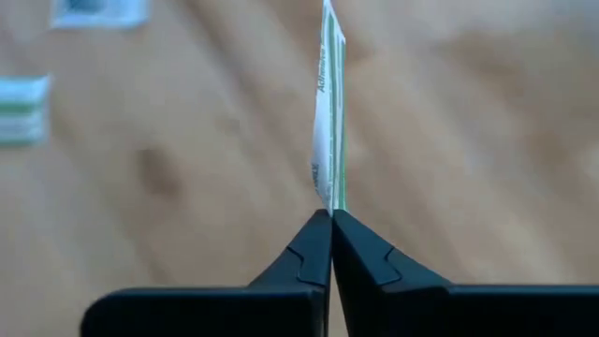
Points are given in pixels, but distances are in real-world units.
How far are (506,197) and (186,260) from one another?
19.8 cm

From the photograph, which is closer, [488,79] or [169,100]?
[169,100]

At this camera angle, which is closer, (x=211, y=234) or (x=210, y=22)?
(x=211, y=234)

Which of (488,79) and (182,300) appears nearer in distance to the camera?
(182,300)

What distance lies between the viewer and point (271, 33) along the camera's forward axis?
19.3 cm

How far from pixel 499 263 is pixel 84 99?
266 mm

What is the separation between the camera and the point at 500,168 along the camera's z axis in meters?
0.195

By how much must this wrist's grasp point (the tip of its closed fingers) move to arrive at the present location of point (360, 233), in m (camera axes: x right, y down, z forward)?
(0.005, -0.001, -0.025)

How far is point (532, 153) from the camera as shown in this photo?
0.199m

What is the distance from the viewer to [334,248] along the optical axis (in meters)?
0.088

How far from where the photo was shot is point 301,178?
0.591ft

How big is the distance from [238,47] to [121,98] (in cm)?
7.6

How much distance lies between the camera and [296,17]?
0.646 ft

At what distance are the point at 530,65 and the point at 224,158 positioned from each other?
21.8 centimetres

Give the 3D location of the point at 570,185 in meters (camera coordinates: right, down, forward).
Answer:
(0.175, 0.011, 0.198)

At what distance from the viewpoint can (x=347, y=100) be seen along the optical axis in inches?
7.52

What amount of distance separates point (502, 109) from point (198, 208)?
0.205 m

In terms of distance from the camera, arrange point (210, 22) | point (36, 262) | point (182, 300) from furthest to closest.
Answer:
point (210, 22) > point (36, 262) > point (182, 300)

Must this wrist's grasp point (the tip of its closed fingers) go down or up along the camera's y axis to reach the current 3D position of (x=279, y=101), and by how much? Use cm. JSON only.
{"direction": "up", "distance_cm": 6.0}

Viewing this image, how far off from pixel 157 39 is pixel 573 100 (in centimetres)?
28.0

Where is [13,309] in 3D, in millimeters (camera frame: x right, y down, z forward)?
(-149, 71, 153)

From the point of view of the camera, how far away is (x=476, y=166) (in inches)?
7.62

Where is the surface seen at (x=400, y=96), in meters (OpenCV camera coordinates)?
(0.061, -0.047, 0.196)

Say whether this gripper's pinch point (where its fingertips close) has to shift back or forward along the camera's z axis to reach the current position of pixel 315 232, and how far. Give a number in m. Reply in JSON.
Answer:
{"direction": "back", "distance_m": 0.025}

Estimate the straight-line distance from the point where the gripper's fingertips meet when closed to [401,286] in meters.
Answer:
0.053

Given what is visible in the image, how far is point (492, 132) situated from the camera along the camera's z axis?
199 millimetres

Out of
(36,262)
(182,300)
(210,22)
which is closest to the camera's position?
(182,300)
